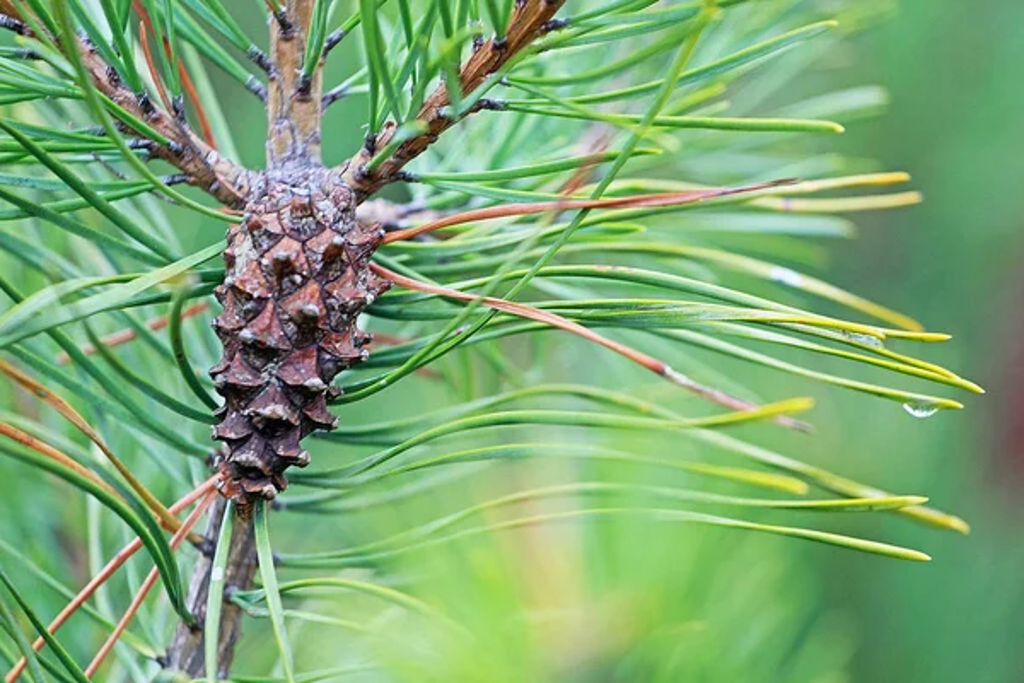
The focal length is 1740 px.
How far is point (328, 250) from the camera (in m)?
0.22
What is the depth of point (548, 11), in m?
0.22
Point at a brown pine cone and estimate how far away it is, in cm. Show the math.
Pixel: (289, 323)
Opposite edges: (248, 501), (323, 169)
Apparent span = √((323 - 248)² + (501 - 169)²) = 340 px
Physical span ≈ 4.4 cm
Depth = focal length × physical span / apparent span = 1740 × 4.4 / 340 = 22.5 cm
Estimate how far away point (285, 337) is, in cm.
22.4
